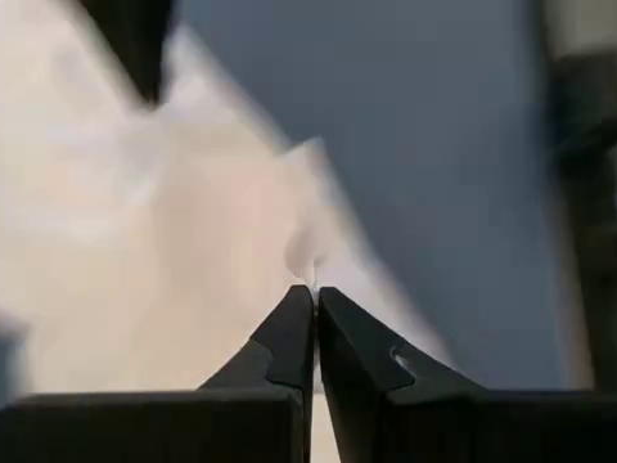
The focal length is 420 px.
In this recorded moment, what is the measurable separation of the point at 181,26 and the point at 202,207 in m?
0.17

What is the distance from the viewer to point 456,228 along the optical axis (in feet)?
0.84

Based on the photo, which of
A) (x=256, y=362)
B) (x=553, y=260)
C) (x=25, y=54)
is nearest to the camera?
(x=256, y=362)

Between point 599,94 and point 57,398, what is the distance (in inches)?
10.01

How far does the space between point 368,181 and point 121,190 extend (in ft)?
0.59

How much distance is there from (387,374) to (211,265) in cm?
22.0

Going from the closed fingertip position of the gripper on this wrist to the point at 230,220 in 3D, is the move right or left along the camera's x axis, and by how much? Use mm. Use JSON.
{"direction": "left", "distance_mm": 54}

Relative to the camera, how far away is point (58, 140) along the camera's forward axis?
1.054 ft

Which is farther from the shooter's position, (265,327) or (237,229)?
(237,229)

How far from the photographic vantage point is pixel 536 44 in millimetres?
284

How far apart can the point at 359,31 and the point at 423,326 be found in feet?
0.70

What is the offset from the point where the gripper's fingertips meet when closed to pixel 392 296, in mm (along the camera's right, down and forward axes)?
(47, 18, 139)

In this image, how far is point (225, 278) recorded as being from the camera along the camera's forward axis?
26.6 centimetres

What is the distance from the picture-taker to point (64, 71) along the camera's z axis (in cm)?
34.2

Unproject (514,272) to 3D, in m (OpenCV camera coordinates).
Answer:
(0.116, 0.023, 0.244)

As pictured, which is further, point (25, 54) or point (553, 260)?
point (25, 54)

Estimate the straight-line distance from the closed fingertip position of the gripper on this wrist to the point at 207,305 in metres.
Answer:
0.17

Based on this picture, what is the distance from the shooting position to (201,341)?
0.26m

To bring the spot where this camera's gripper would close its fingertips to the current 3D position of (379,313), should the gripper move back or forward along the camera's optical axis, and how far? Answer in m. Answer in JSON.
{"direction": "forward", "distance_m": 0.137}

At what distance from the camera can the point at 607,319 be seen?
22.8cm

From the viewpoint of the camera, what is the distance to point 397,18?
1.008 ft

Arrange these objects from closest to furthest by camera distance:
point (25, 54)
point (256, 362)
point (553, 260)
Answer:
1. point (256, 362)
2. point (553, 260)
3. point (25, 54)

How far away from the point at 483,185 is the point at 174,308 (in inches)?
8.23

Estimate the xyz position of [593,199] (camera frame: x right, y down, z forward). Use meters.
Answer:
(0.155, -0.017, 0.239)

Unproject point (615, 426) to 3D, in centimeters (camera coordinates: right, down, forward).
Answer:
(2.6, 1.7, 3.7)

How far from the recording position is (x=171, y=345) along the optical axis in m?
0.26

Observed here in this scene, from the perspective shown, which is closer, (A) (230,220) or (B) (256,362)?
(B) (256,362)
